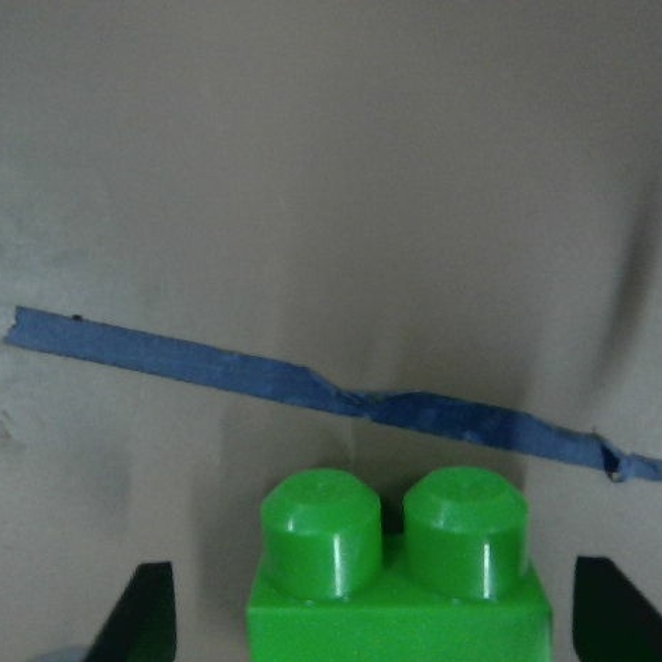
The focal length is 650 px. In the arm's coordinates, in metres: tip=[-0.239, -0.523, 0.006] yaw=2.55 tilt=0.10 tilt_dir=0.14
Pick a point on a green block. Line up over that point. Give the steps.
Green block: at (439, 600)
Where the gripper would land: (371, 579)
Error right in the image ~ 0.013 m
Error up in the image ~ 0.009 m (measured in the arm's xy plane; from this camera angle, the point appears below the landing spot)
Image right, in the arm's axes = (cos(yaw), sin(yaw)) = (cos(2.55), sin(2.55)) = (-0.830, 0.558)
Image up, in the arm's axes = (-sin(yaw), cos(yaw)) = (-0.558, -0.830)
Move = error right * image right + error up * image up = 0.013 * (-0.830, 0.558) + 0.009 * (-0.558, -0.830) = (-0.016, 0.000) m
Goal = tip + move = (-0.239, -0.523) + (-0.016, 0.000) = (-0.255, -0.523) m
Length of the move = sqrt((-0.016)**2 + 0.000**2) = 0.016 m
Lined up to begin with (within 0.02 m)? 0.016 < 0.02, so yes
